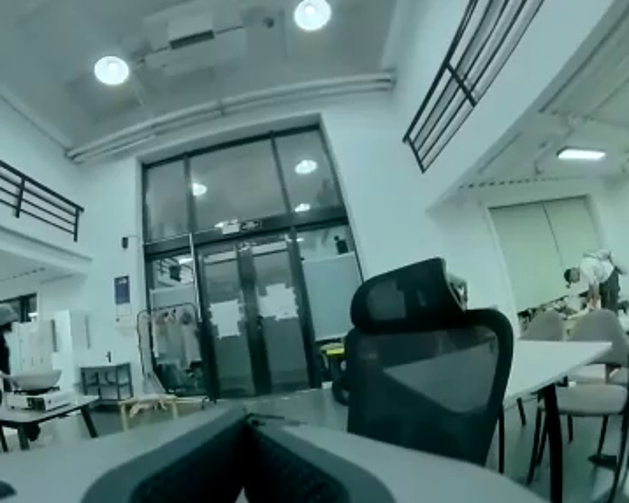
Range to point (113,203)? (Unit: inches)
150.3
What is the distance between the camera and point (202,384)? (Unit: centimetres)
345.6
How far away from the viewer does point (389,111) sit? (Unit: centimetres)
464.4
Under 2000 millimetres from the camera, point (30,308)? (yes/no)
no
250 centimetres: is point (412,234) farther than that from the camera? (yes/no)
yes
